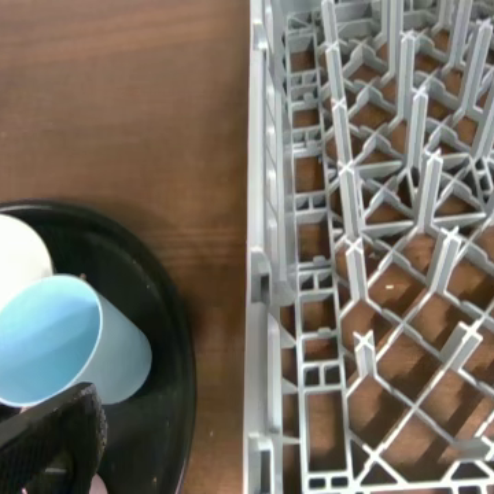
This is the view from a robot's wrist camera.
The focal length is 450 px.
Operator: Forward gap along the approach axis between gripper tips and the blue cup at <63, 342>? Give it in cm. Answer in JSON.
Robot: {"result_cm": 17.8}
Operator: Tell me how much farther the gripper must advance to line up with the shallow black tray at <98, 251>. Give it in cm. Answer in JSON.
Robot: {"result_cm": 27.1}
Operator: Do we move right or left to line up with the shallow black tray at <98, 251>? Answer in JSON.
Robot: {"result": "left"}
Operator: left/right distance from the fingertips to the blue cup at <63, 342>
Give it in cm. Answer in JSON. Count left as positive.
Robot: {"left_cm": 17.3}
